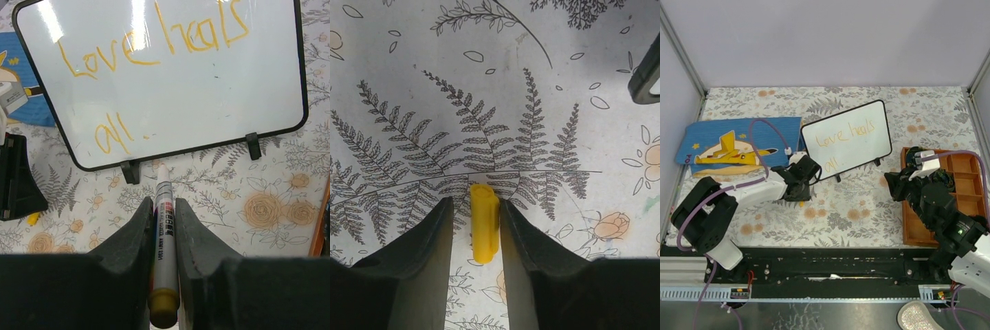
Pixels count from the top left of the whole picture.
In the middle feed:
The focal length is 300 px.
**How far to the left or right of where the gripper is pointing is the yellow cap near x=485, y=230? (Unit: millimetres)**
Right 4 millimetres

